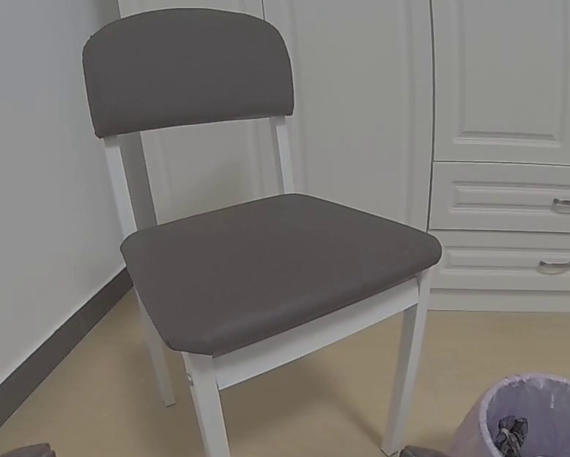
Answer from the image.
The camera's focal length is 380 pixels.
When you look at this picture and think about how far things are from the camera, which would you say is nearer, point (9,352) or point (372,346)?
point (9,352)
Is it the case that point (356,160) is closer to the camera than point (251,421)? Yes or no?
no
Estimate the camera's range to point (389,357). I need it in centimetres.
93.4 cm
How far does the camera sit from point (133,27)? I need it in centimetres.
55.3 cm
